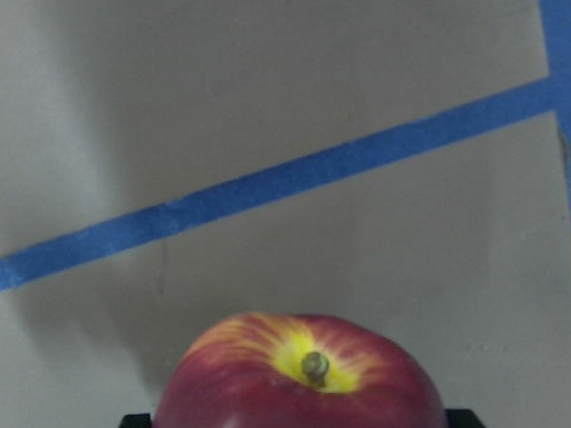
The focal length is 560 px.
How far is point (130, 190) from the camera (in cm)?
15.5
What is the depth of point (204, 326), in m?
0.169
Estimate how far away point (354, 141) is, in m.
0.158
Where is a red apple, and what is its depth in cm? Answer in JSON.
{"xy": [290, 416], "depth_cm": 11.7}
